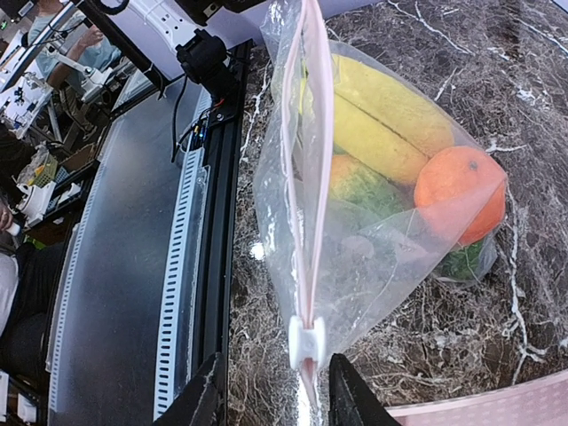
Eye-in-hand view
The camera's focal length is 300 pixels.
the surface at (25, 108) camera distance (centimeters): 257.3
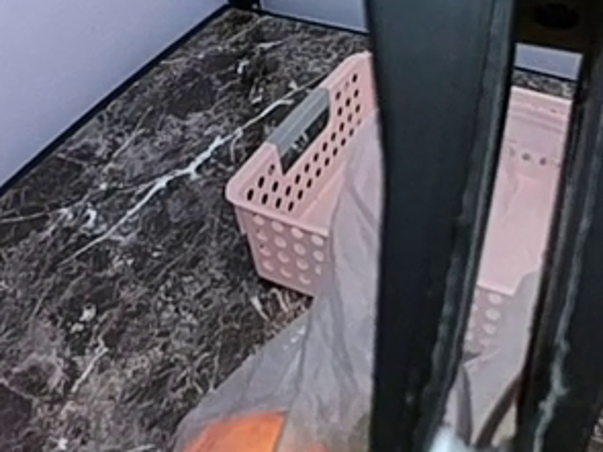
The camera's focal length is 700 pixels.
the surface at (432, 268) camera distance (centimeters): 6.1
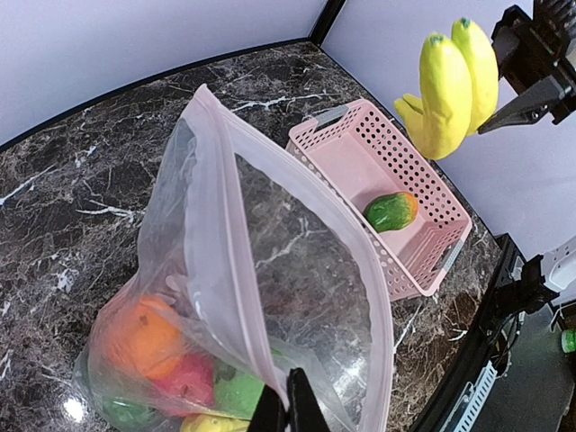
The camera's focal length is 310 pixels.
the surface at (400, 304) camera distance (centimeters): 44.4
